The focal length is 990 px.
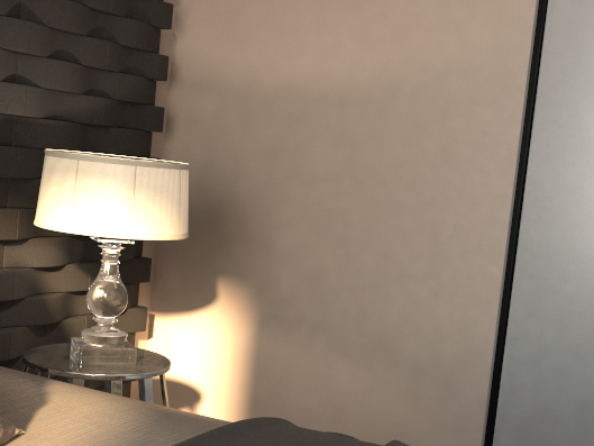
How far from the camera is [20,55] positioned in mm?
3243

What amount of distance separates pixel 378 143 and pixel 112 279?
1.19 metres

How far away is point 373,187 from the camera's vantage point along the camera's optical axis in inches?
147

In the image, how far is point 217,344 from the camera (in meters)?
4.04

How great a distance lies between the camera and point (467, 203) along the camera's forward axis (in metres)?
3.57

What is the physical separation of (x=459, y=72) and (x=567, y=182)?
0.56m

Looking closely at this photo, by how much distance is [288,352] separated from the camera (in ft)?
12.8

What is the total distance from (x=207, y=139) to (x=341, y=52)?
0.67 metres

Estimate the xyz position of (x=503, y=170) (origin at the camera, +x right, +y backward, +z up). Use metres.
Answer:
(0.74, -3.51, 0.19)

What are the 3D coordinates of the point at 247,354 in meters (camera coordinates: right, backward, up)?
(-0.20, -3.98, -0.53)

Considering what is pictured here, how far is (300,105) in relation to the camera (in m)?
3.86

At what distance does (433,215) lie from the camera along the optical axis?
143 inches

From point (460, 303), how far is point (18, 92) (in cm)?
168

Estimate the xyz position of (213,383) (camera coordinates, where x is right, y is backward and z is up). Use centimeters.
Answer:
(-34, -405, -66)

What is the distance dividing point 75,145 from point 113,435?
6.03 ft

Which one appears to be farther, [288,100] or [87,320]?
[288,100]

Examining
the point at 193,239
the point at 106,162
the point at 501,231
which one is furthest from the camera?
the point at 193,239

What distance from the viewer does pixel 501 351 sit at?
356 cm

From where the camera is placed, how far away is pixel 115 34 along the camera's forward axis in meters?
3.65

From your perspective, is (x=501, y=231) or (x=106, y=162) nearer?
(x=106, y=162)

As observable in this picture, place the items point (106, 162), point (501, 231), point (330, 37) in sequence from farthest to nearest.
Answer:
point (330, 37) > point (501, 231) > point (106, 162)

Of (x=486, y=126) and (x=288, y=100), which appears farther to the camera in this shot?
(x=288, y=100)

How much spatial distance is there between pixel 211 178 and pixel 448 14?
1155mm
